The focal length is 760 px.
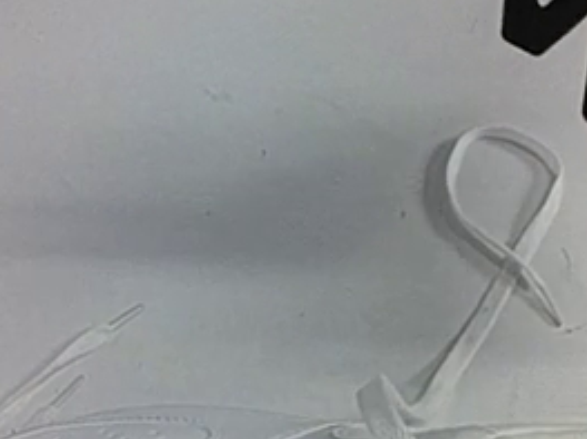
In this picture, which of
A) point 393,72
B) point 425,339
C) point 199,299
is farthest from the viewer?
point 393,72

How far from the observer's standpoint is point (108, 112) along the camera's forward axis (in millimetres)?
412

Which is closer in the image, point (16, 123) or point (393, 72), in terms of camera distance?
point (393, 72)

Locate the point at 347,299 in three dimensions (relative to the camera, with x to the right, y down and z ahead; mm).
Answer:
(22, 34, 316)

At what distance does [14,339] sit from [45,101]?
0.156 meters

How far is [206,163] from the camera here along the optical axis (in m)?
0.376

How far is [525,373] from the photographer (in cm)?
28.2

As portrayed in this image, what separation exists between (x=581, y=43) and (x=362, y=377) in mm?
220

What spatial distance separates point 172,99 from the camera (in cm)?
40.8

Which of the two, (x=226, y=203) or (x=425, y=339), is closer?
(x=425, y=339)

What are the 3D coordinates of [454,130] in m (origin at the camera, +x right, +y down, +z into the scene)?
(0.077, -0.043, 0.360)

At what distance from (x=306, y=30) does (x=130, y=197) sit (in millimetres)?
139

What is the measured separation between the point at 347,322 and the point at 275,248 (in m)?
0.050

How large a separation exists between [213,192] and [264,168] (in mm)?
27

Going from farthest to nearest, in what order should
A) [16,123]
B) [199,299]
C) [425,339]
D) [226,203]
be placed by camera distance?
[16,123] → [226,203] → [199,299] → [425,339]

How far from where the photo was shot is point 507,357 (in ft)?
0.942

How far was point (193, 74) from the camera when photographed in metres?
0.416

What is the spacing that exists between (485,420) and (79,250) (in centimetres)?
20.4

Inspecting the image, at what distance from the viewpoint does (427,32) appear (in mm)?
404

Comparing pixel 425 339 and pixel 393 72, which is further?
pixel 393 72

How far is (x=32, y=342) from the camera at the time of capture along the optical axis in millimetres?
333

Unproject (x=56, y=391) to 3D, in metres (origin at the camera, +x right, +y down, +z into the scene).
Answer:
(-0.103, 0.074, 0.315)

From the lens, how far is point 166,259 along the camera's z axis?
0.346 m
